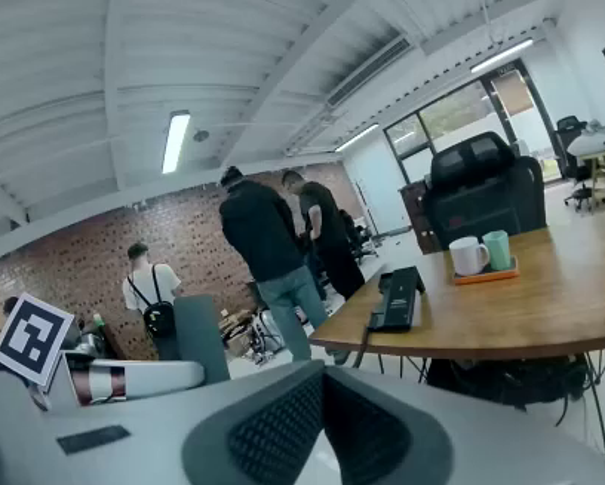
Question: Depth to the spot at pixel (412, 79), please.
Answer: roughly 3.125 meters

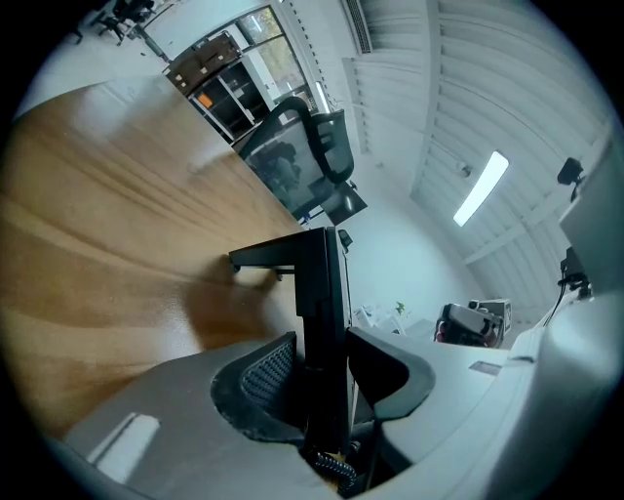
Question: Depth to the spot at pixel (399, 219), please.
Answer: roughly 2.502 meters

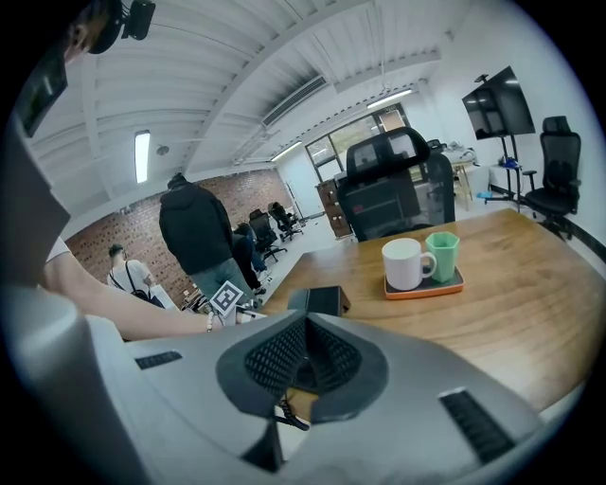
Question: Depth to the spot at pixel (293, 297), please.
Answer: roughly 0.309 meters

